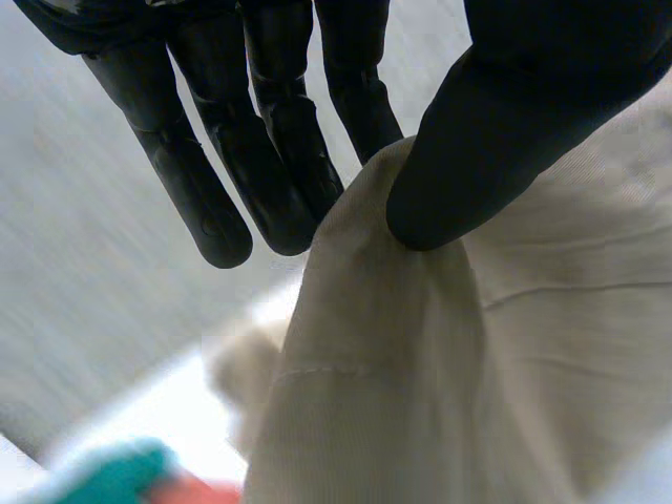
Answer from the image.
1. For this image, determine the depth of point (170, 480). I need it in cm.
37.5 cm
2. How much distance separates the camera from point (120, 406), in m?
0.667 m
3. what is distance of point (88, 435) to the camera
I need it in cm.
63.3 cm
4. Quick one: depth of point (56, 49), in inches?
23.2 in
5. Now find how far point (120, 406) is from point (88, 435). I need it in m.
0.056 m
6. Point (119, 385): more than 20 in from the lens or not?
Yep
